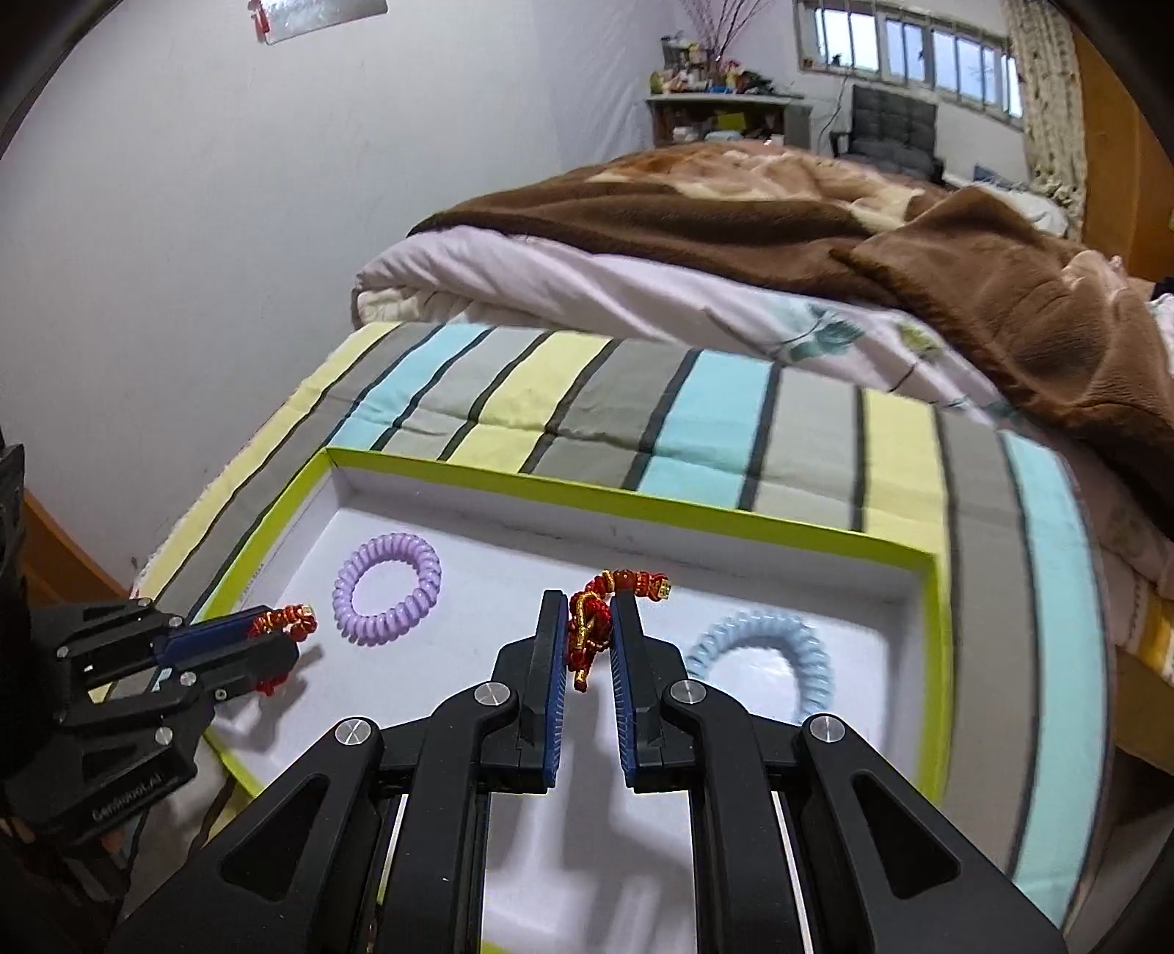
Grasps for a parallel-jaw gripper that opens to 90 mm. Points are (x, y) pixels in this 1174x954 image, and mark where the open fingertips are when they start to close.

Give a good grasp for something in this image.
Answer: [[360, 539], [423, 645]]

